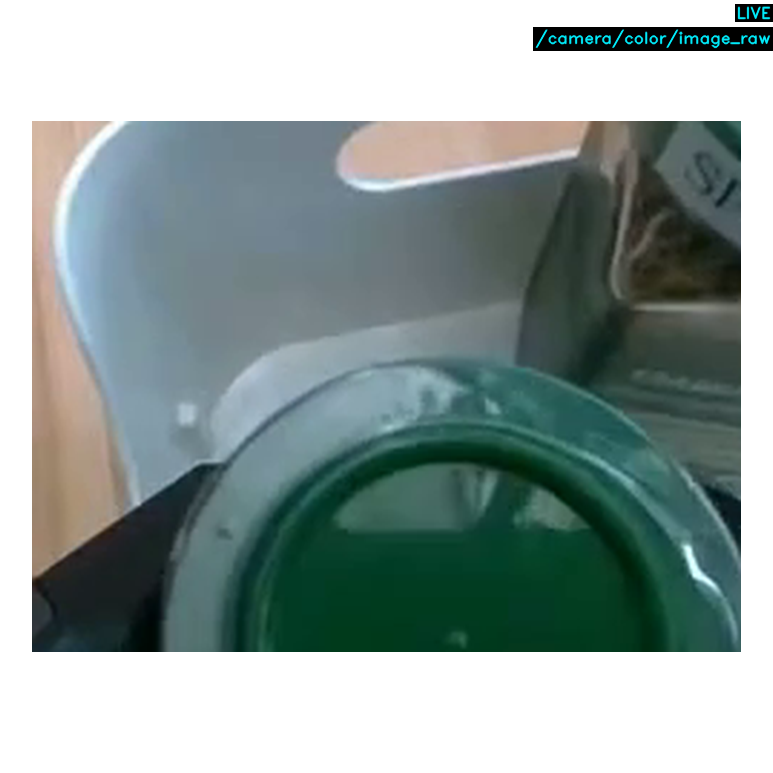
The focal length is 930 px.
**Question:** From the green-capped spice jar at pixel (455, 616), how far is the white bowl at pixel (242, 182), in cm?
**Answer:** 9.4 cm.

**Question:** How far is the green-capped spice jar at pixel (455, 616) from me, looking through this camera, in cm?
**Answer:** 6.7 cm.

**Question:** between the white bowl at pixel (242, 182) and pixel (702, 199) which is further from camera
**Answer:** The white bowl at pixel (242, 182).

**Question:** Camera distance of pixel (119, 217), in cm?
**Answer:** 13.1 cm.

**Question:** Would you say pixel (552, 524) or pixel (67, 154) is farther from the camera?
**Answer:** Pixel (67, 154).

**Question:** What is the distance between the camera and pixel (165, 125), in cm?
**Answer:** 12.8 cm.

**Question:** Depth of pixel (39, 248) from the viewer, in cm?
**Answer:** 20.2 cm.

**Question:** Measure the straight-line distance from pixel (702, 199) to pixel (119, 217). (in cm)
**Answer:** 7.9 cm.

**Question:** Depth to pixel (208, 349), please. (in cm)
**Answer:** 17.2 cm.

